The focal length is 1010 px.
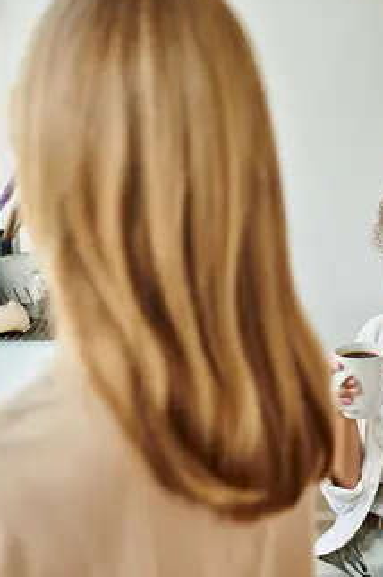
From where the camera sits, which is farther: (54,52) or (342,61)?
(342,61)

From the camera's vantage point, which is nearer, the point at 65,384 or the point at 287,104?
the point at 65,384

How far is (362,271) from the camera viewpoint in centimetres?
232

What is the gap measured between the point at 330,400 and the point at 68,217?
0.80 ft

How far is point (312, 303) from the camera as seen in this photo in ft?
7.69

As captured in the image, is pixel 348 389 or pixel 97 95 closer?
pixel 97 95

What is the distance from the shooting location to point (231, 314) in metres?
0.64

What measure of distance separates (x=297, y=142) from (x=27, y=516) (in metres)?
1.76

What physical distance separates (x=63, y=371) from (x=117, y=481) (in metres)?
0.08

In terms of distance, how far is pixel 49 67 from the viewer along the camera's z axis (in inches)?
23.8

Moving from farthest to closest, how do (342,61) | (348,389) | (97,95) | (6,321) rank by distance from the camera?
1. (342,61)
2. (6,321)
3. (348,389)
4. (97,95)

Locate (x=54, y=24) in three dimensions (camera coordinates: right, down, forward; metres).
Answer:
(-0.08, -0.16, 0.61)

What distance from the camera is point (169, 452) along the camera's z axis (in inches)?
24.7

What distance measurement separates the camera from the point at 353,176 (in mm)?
2272

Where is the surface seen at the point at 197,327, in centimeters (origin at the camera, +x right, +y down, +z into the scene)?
(0, 2, 63)

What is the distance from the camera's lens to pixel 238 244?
63cm

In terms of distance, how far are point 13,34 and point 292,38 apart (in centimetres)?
61

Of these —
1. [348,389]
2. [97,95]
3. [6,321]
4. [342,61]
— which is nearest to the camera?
[97,95]

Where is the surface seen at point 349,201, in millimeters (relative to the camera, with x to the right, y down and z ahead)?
(362, -198, 2286)

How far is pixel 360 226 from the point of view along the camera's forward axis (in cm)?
230

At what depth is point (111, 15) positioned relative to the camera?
61cm

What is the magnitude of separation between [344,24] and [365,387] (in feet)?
3.62

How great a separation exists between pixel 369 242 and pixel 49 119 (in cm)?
178
